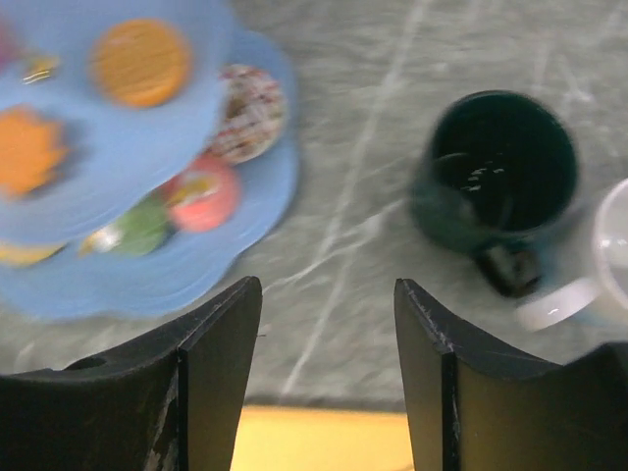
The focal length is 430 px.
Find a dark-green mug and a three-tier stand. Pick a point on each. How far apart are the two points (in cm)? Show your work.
Dark-green mug: pixel (498, 177), depth ≈ 30.6 cm
Three-tier stand: pixel (214, 255), depth ≈ 29.9 cm
Gap across the image ≈ 21.0 cm
Depth gap = 30.6 − 29.9 = 0.7 cm
Distance = √(gap across the image² + depth gap²) = √(21.0² + 0.7²) = 21.0 cm
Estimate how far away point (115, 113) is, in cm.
21.4
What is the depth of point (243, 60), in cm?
32.2
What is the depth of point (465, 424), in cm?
7.2
